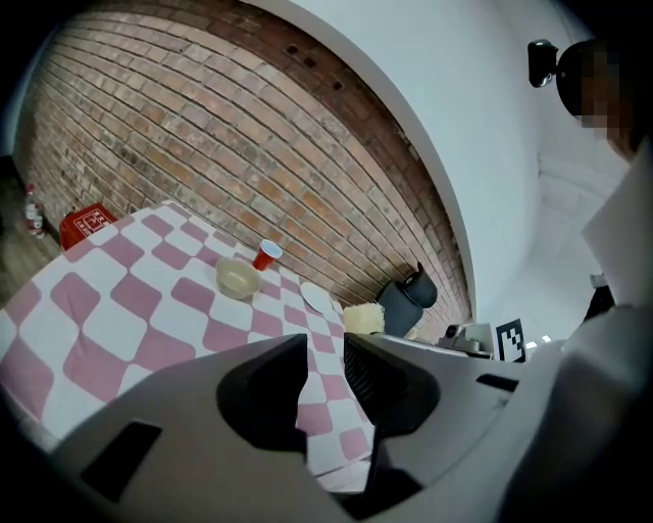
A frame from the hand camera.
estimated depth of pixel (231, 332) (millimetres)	265
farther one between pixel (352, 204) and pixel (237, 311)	pixel (352, 204)
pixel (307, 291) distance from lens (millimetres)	598
